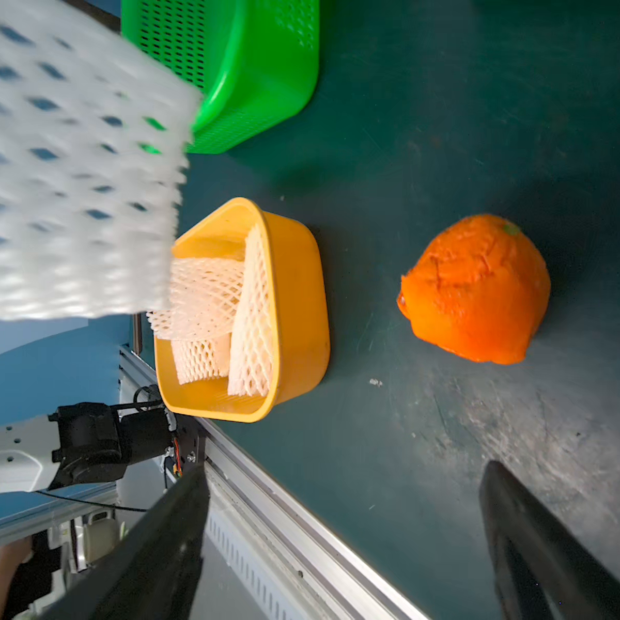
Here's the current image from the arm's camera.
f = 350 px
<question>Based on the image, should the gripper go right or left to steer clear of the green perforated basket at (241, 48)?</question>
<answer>right</answer>
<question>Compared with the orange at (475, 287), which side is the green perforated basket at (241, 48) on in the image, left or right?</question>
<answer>left</answer>
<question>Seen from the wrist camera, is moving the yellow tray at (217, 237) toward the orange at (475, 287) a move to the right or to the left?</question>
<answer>right</answer>
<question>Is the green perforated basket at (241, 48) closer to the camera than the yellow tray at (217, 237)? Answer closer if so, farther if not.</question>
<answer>closer</answer>
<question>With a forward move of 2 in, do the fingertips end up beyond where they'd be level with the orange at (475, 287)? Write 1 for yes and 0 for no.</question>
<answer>0</answer>
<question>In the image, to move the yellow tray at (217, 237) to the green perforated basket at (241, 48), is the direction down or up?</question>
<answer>up</answer>
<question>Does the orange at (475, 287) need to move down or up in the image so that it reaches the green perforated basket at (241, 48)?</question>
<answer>up</answer>
